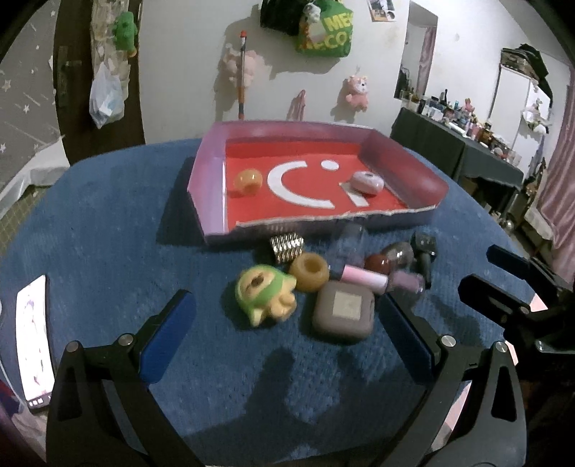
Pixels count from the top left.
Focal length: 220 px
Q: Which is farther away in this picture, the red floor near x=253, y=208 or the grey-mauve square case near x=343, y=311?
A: The red floor
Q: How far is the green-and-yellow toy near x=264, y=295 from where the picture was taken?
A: 150 mm
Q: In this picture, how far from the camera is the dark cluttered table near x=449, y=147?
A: 965 mm
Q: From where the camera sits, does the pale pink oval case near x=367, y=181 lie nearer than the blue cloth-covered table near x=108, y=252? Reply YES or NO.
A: NO
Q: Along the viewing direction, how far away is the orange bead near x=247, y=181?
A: 271 mm
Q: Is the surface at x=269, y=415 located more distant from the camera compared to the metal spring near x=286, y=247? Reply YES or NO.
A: NO
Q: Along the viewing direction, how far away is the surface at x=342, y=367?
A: 139 mm
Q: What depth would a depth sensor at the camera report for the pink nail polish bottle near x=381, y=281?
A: 177 mm
